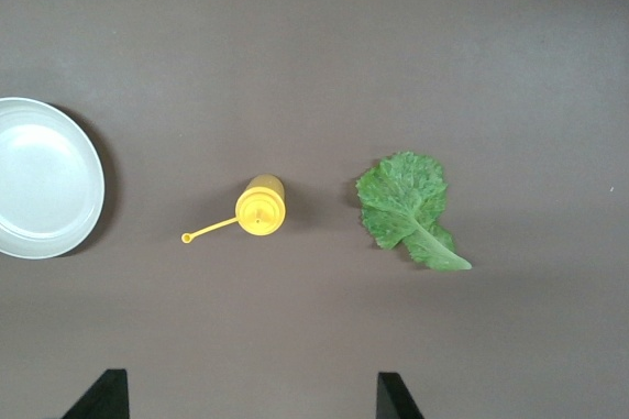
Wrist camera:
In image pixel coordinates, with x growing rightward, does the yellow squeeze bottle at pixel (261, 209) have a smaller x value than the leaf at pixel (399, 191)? yes
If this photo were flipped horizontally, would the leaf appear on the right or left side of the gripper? left
